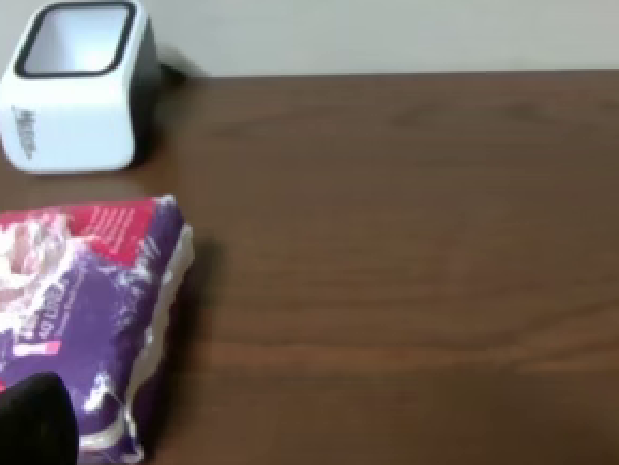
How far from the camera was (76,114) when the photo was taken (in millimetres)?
470

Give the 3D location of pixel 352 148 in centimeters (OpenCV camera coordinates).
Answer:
(3.2, -6.0, 49.4)

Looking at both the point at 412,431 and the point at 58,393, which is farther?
the point at 412,431

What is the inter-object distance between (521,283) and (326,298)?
10.3cm

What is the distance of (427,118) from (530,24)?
0.134 meters

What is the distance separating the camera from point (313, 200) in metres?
0.443

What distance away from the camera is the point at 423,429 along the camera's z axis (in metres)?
0.292

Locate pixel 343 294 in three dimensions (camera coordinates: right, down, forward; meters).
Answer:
(0.019, 0.032, 0.366)

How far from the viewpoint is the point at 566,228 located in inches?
15.47

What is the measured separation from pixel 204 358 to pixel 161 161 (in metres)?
0.203

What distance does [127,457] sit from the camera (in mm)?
283

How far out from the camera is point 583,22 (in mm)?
549

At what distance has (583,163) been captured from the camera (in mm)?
450

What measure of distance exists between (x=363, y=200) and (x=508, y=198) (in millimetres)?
92

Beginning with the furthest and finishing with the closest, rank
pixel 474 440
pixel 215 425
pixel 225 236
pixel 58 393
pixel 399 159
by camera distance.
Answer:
pixel 399 159
pixel 225 236
pixel 215 425
pixel 474 440
pixel 58 393

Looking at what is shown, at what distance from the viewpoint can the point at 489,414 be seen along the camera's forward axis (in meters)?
0.294

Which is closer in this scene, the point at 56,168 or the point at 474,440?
the point at 474,440

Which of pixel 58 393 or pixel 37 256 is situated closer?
pixel 58 393

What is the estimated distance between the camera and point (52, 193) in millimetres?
481

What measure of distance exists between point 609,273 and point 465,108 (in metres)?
0.215

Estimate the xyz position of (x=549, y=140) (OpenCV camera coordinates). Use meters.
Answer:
(0.173, -0.066, 0.478)

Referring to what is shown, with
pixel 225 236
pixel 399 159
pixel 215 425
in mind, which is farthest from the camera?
pixel 399 159

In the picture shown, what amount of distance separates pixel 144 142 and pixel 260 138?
0.266 ft
